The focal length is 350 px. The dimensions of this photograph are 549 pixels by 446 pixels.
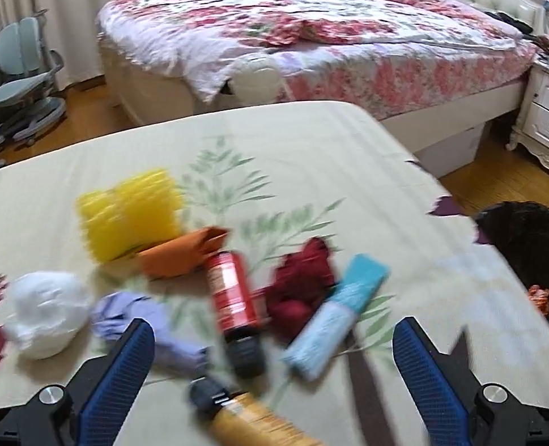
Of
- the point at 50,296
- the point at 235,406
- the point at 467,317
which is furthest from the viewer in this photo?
the point at 467,317

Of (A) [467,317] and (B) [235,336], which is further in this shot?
(A) [467,317]

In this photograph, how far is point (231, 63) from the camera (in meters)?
0.594

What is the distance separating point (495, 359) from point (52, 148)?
7.033ft

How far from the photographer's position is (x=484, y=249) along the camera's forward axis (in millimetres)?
235

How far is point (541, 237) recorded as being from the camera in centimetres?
37.2

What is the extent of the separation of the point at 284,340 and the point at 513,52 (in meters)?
1.620

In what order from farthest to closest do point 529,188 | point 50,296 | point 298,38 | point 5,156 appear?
point 5,156 → point 529,188 → point 298,38 → point 50,296

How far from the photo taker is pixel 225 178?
29.1cm

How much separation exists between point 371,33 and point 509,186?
1057 millimetres

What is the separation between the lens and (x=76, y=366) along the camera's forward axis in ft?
0.532

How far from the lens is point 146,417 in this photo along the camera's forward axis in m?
0.145

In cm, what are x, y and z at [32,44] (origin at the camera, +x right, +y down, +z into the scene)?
(-157.0, -117.2, 164.3)

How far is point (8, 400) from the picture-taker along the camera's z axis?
0.139m

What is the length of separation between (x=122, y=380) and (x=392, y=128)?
0.964 metres

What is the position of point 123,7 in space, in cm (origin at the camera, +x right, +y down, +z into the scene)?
(-75.1, -107.9, 138.4)

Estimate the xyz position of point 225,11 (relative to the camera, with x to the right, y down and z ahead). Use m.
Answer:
(-0.167, -0.719, 1.026)

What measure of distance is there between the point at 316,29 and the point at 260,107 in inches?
16.46

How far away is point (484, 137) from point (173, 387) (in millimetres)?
1922

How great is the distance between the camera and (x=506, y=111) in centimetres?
139.6

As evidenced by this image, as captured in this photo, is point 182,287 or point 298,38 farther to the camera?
point 298,38

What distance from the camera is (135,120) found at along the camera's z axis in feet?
5.759

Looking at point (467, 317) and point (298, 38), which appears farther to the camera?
point (298, 38)
